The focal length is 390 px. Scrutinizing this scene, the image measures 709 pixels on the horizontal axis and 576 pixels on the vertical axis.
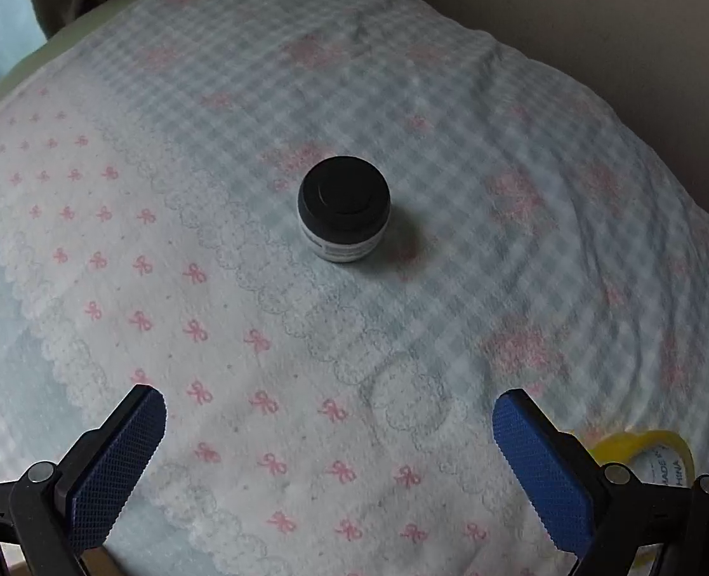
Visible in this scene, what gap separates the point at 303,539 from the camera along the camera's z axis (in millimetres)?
190

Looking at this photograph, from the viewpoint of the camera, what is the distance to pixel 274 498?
0.197 metres

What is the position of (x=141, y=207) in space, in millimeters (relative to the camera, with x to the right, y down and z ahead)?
(-151, -57, 246)

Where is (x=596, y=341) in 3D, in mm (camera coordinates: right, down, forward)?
(166, 37, 230)

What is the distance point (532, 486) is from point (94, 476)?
0.105 metres

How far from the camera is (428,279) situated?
0.787 feet

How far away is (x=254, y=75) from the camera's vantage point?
0.289m

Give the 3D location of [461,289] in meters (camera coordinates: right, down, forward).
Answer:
(0.067, 0.001, 0.239)

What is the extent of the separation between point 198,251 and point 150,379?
8.7 centimetres

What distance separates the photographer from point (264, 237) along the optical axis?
244mm

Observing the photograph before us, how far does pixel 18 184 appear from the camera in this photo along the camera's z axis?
0.249 m

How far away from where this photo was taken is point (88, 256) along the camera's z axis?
9.16 inches

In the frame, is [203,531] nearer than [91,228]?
Yes

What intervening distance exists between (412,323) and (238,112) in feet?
0.676

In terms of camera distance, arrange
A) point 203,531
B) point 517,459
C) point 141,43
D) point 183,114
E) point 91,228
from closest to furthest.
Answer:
point 517,459 → point 203,531 → point 91,228 → point 183,114 → point 141,43

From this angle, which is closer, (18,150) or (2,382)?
(2,382)

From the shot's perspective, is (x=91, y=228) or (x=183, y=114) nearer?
(x=91, y=228)

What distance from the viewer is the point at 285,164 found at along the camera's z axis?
0.261m

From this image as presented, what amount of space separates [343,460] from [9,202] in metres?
0.351

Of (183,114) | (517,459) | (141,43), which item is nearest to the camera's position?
(517,459)

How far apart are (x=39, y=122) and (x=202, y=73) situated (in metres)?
0.183

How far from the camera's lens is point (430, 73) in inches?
11.73

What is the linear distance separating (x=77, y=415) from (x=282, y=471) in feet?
0.462
